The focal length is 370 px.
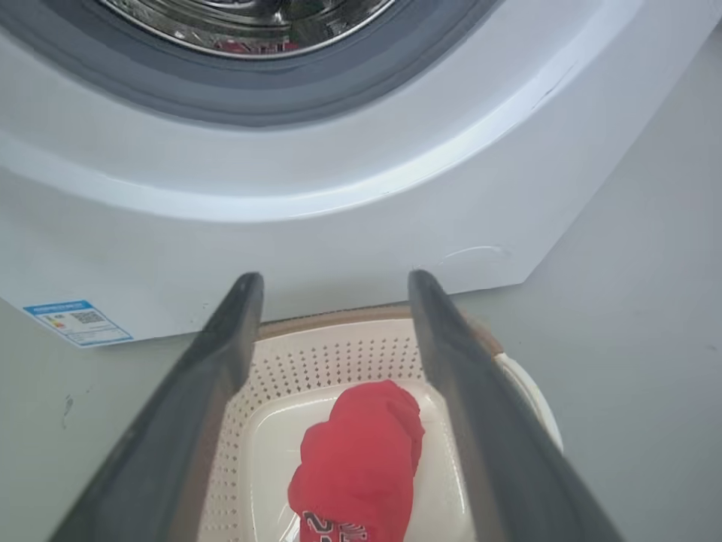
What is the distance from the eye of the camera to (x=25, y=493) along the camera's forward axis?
398 millimetres

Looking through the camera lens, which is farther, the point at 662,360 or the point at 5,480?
the point at 662,360

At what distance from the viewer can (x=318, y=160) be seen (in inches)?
12.00

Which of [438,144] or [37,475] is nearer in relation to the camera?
[438,144]

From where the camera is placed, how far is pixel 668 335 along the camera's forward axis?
1.743 feet

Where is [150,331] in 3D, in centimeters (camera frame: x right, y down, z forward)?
(-26.4, 7.6, 45.7)

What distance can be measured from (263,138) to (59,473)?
1.490ft

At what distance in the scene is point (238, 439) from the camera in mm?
420

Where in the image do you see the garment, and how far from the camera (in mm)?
[358,460], 346 mm

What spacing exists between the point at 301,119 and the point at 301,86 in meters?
0.023

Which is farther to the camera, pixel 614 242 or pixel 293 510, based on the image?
pixel 614 242

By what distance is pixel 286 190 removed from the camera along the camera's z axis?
323mm

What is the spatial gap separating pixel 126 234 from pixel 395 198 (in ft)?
0.765

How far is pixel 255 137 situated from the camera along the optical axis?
0.276 metres

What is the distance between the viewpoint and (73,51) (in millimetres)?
204

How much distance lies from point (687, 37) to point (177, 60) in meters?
0.354

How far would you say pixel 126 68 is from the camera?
218mm

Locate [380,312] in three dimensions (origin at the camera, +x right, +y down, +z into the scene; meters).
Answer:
(0.018, 0.040, 0.363)
